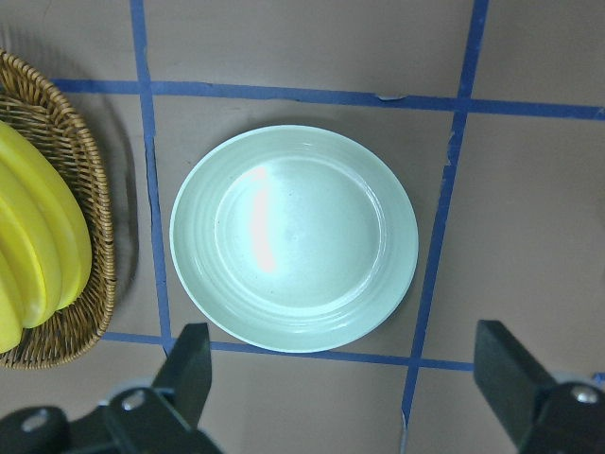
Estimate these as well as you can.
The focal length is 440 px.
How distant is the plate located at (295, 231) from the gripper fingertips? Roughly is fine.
0.21 metres.
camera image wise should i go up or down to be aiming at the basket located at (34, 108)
Up.
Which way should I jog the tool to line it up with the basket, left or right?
Left.
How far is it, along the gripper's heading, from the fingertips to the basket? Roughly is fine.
0.19 metres.
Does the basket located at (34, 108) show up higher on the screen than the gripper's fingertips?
Yes.
